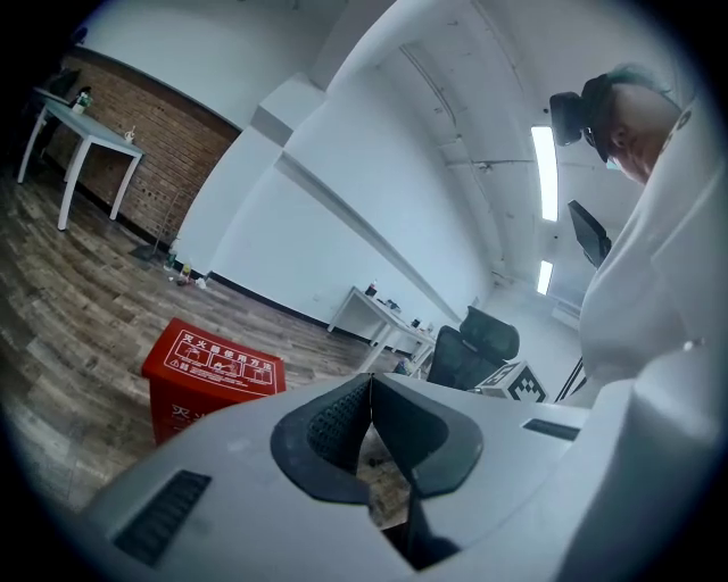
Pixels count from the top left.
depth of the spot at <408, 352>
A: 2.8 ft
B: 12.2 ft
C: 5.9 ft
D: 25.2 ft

B

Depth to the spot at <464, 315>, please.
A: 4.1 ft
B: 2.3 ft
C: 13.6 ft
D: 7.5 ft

C

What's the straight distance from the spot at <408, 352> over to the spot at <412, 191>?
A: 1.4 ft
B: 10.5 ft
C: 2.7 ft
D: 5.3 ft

B

